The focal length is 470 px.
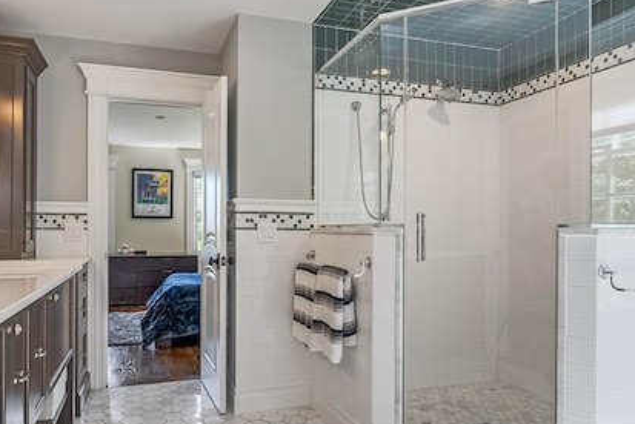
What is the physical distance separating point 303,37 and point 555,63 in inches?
57.6

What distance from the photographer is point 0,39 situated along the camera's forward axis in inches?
103

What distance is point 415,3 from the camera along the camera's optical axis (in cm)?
297

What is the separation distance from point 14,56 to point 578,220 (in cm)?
315

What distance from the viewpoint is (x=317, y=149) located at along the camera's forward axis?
3084 millimetres

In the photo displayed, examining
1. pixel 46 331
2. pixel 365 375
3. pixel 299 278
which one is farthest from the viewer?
pixel 299 278

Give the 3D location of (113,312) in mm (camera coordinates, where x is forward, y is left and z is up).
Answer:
(5807, 2583, -1272)

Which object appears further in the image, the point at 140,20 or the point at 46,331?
the point at 140,20

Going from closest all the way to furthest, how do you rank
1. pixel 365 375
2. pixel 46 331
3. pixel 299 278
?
pixel 46 331
pixel 365 375
pixel 299 278

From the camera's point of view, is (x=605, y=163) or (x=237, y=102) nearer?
(x=605, y=163)

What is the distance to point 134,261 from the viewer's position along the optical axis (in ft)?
21.1

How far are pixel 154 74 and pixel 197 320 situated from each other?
2190 millimetres

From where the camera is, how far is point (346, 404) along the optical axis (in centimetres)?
249

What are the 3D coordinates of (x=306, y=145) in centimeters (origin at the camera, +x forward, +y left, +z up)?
(306, 7, 43)

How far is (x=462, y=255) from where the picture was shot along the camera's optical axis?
294cm

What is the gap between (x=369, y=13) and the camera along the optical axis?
119 inches

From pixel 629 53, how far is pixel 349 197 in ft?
5.36

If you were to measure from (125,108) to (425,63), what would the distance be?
3.63 meters

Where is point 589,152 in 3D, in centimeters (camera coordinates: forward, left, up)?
(242, -133, 29)

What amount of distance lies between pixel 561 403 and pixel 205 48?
3061mm

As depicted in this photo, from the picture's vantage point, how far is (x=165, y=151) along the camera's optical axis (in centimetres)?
750

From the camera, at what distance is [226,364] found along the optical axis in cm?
292

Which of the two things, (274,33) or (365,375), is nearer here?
(365,375)
